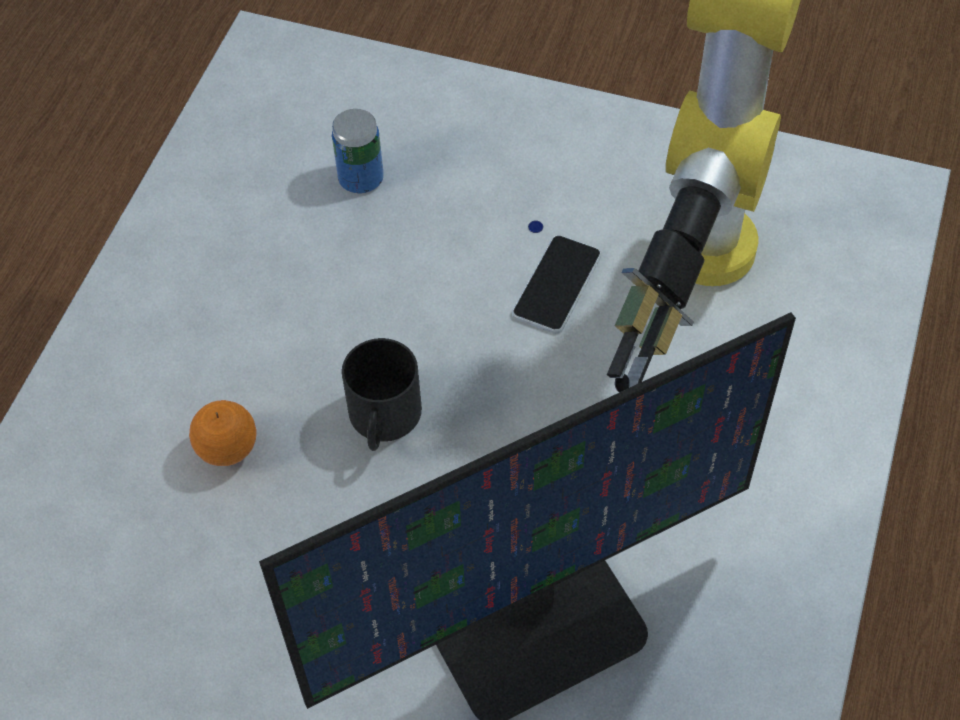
Seen from the camera, the monitor seen at (528, 540) lies at a depth of 1.51 metres.
The distance of the jar seen at (357, 151) from the mug seen at (382, 380) is about 0.32 metres.
The estimated distance from the monitor seen at (528, 540) to point (525, 488) is 0.11 metres.
The distance between the lens and the phone seen at (556, 284) is 1.96 metres.
In this image, the depth of the mug seen at (382, 380) is roughly 1.89 metres.
